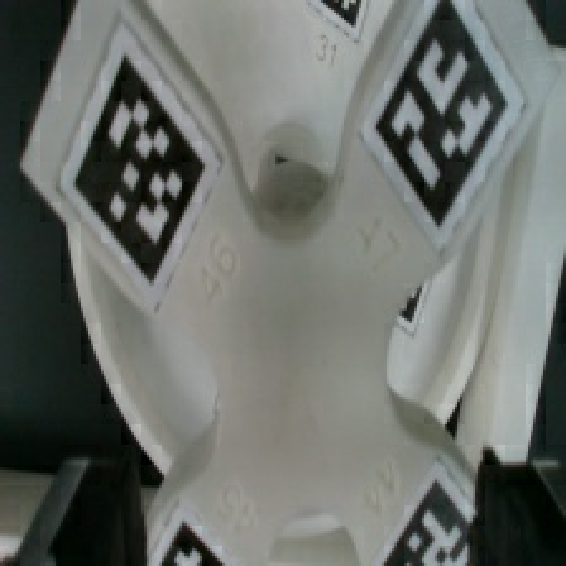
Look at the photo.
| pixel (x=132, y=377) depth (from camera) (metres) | 0.199 |
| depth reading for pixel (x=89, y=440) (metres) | 0.222 |
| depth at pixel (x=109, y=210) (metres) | 0.087 |
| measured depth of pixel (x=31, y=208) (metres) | 0.197 |
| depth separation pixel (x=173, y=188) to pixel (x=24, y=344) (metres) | 0.123 |
